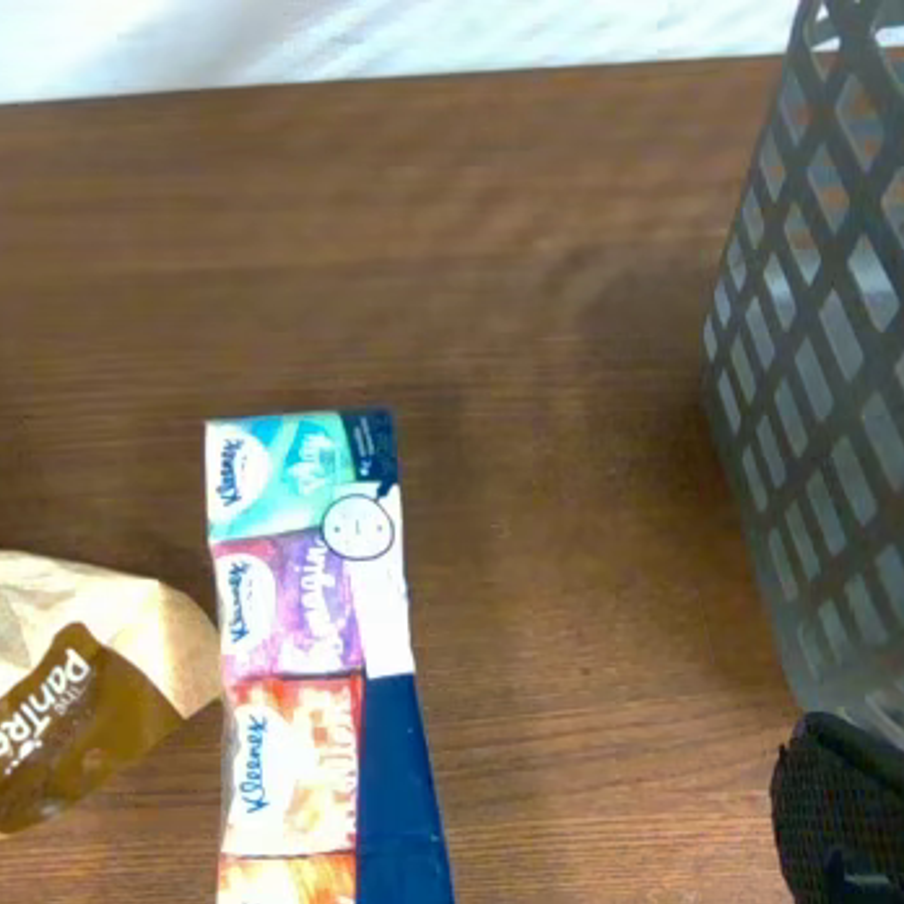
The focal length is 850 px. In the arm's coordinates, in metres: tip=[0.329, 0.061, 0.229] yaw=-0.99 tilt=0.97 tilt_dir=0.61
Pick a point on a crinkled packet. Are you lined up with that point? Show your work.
Crinkled packet: pixel (35, 658)
Where the gripper would land, going straight down: (391, 878)
Error right in the image ≈ -0.128 m
Error up in the image ≈ 0.072 m
Image right, in the arm's axes = (cos(yaw), sin(yaw)) = (cos(-0.99), sin(-0.99)) = (0.549, -0.836)
Image up, in the arm's axes = (-sin(yaw), cos(yaw)) = (0.836, 0.549)
Move = error right · image right + error up · image up = -0.128 · (0.549, -0.836) + 0.072 · (0.836, 0.549) = (-0.010, 0.147) m
Target = tip + move = (0.329, 0.061) + (-0.010, 0.147) = (0.319, 0.208) m
Distance to move = √((-0.010)² + 0.147²) = 0.147 m
Lined up (within 0.02 m)? 0.147 ≥ 0.02, so no
